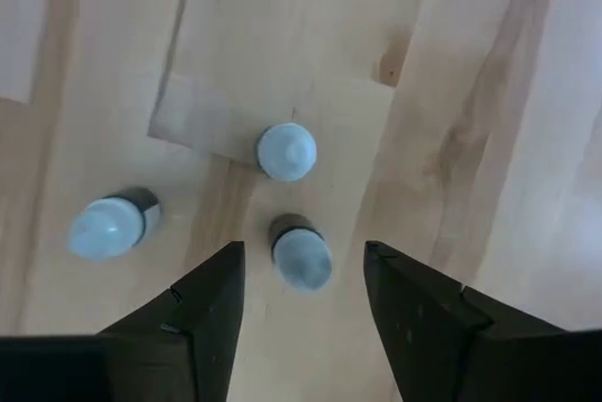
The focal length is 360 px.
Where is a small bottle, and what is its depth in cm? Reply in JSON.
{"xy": [117, 221], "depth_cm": 10.3}
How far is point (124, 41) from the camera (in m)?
0.131
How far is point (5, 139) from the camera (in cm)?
13.1
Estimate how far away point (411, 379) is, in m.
0.082
